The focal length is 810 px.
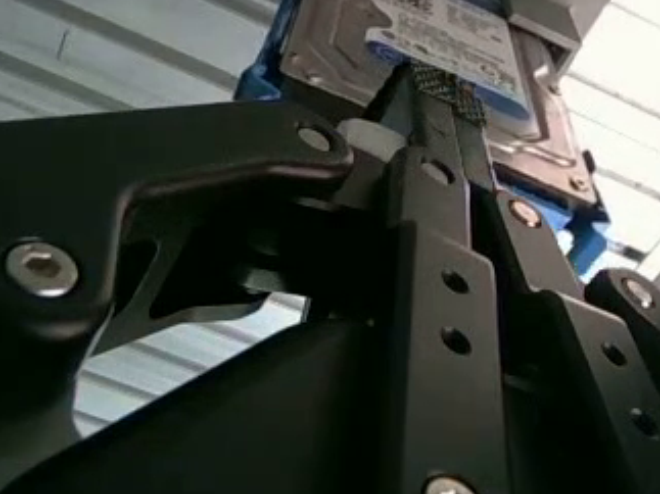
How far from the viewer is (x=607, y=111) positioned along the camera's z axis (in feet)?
1.270

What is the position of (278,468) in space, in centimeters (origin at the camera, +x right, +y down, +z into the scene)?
(-0.4, 1.8, 7.1)

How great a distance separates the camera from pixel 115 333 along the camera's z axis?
0.093 meters

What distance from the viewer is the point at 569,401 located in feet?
0.290

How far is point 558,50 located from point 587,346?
25.8cm

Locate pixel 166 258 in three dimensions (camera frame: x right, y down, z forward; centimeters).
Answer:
(-1.9, 0.1, 9.9)

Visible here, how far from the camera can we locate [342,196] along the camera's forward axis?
0.112m

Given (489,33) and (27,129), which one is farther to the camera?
(489,33)

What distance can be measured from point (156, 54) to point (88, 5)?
0.124 feet

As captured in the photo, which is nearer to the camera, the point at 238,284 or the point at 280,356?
the point at 280,356

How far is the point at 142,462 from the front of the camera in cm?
6.6

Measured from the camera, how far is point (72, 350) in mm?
71

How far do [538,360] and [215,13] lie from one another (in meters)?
0.311

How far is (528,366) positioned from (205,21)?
0.312 metres

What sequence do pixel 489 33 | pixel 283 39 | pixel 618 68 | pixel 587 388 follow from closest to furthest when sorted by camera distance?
pixel 587 388, pixel 283 39, pixel 489 33, pixel 618 68

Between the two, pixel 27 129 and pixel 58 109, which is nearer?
pixel 27 129

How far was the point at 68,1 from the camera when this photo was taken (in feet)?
1.233

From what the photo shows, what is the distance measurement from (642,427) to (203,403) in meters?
0.046

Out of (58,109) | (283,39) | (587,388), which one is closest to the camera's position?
(587,388)

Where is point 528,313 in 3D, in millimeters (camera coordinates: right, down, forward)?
(25, 8, 104)

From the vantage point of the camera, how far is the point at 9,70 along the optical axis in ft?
1.321

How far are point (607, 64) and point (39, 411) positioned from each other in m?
0.350

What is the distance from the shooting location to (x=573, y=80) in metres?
0.378
